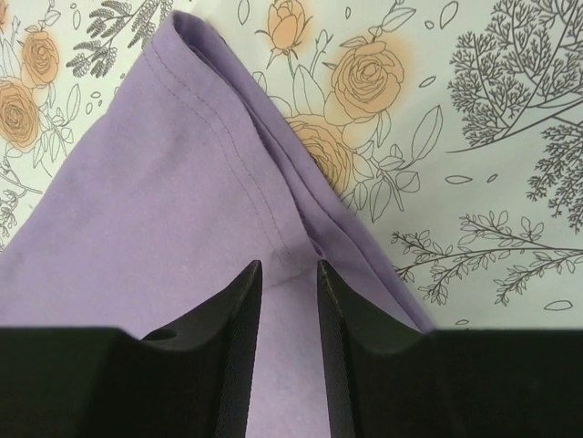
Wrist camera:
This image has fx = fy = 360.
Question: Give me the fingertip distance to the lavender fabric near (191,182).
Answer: The fingertips are 0.063m from the lavender fabric near (191,182).

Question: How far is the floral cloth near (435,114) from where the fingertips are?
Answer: 0.082m in a straight line.

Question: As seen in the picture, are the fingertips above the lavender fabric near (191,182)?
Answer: No.

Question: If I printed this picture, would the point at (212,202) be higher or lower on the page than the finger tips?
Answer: The point at (212,202) is higher in the picture.

